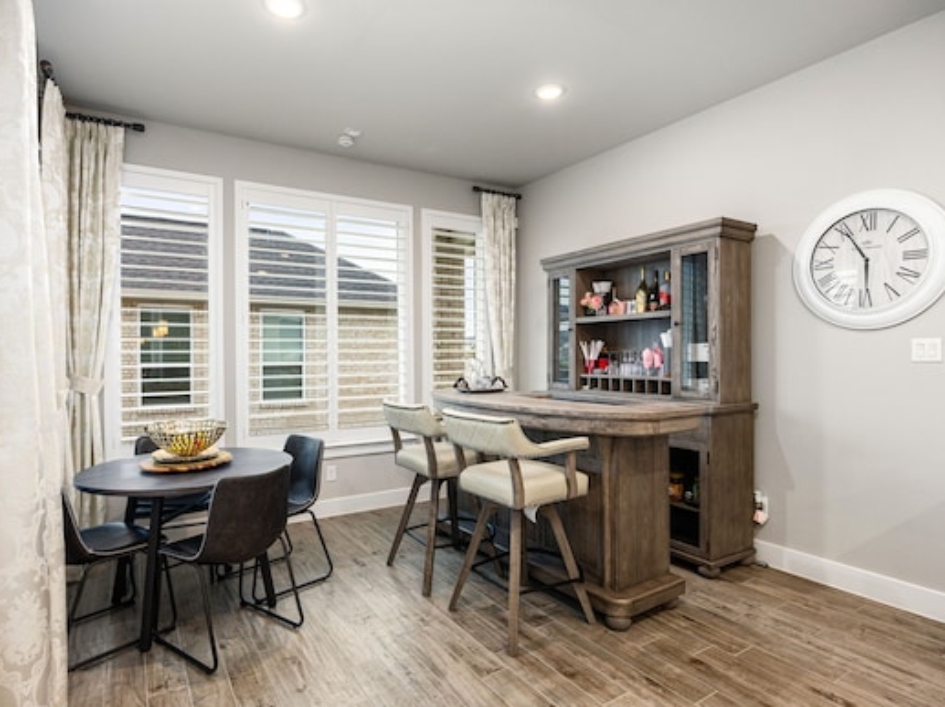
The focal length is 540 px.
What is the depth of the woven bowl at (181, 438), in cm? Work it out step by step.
Endpoints: (147, 432), (224, 432)
True span: about 38.0 cm
Span in the image = 224 - 147 = 77 px
Distance from the camera = focal length * true span / span in the image = 540 * 38.0 / 77 = 266.5 cm
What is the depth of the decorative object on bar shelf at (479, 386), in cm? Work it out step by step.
Endpoints: (453, 386), (507, 385)
True span: about 37.3 cm
Span in the image = sqrt((507 - 453)^2 + (386 - 385)^2) = 54 px
Distance from the camera = focal length * true span / span in the image = 540 * 37.3 / 54 = 373.0 cm
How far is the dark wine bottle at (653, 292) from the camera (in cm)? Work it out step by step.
Endpoints: (652, 269), (654, 311)
True span: about 29.6 cm
Span in the image = sqrt((654 - 652)^2 + (311 - 269)^2) = 42 px
Distance from the camera = focal length * true span / span in the image = 540 * 29.6 / 42 = 380.6 cm
